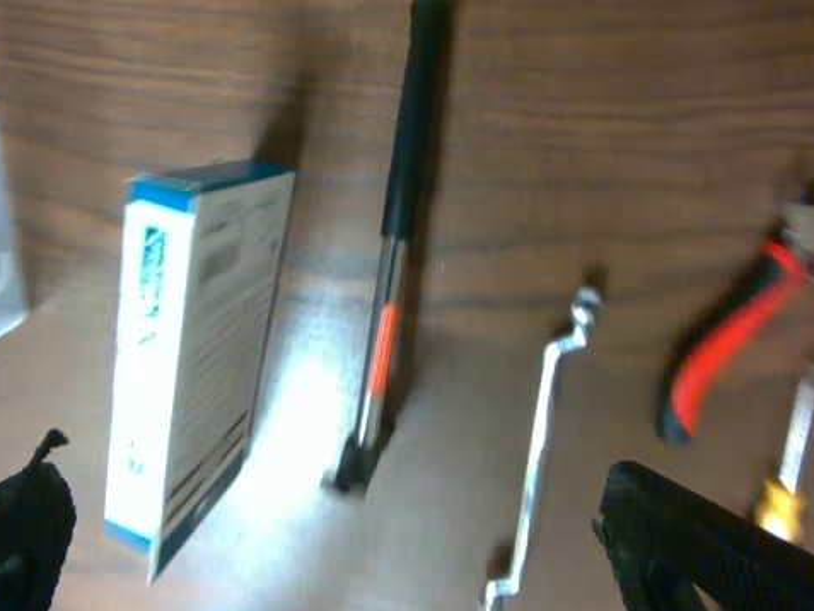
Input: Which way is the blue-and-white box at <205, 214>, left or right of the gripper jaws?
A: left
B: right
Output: A
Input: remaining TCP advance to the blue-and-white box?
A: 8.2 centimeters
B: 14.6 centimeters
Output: A
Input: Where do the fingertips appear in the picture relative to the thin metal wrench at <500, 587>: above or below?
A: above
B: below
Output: A
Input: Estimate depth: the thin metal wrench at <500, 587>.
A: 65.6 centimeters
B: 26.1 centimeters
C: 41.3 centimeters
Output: B
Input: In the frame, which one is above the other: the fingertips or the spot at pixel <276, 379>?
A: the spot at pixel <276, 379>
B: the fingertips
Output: A
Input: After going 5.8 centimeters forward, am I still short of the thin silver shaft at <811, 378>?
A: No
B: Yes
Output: B
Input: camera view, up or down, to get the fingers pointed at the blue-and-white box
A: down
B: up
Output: B
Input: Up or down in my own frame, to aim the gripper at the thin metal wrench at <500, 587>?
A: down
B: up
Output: A
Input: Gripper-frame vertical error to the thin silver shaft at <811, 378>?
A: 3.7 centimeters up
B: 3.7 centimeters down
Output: B
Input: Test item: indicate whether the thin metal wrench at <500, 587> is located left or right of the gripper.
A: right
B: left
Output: A
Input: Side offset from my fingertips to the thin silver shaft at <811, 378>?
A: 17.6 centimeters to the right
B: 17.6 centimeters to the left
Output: A
